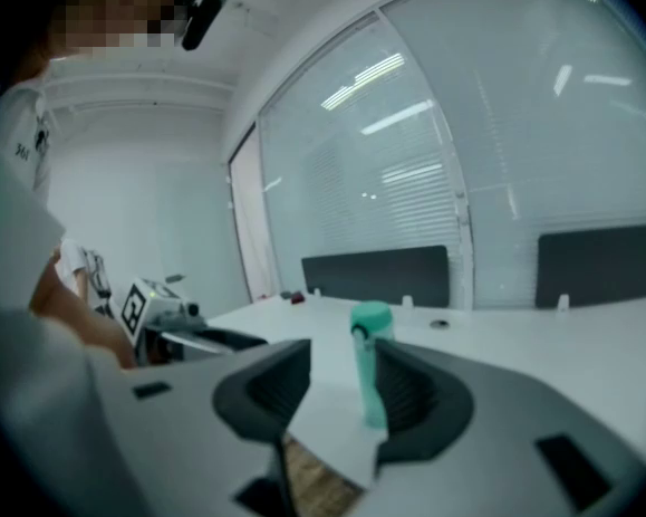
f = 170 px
Find the cup and give the pixel. Answer "NOT_FOUND" if you can't see it.

<368, 363>

